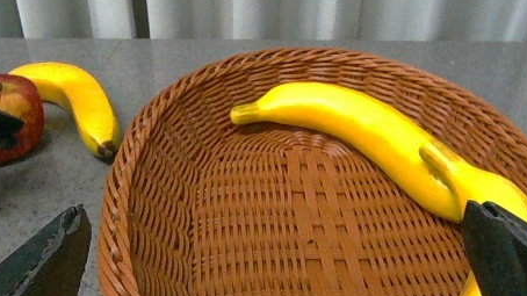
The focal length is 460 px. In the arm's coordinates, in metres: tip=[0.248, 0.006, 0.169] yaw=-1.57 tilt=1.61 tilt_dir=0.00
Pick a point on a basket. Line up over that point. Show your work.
Basket: at (110, 210)
Going straight down, the gripper lands: below the picture
Gap right in the picture ≈ -0.070 m
Gap up in the picture ≈ 0.110 m
Picture right, in the arm's axes = (cos(yaw), sin(yaw)) = (cos(-1.57), sin(-1.57)) = (0.001, -1.000)
Picture up, in the arm's axes = (-sin(yaw), cos(yaw)) = (1.000, 0.001)
Move = gap right × picture right + gap up × picture up = -0.070 × (0.001, -1.000) + 0.110 × (1.000, 0.001) = (0.110, 0.070) m
New position = tip + move = (0.248, 0.006) + (0.110, 0.070) = (0.358, 0.076) m
Length of the move = √(0.110² + 0.070²) = 0.130 m
Lined up already (within 0.02 m)? 0.130 ≥ 0.02, so no
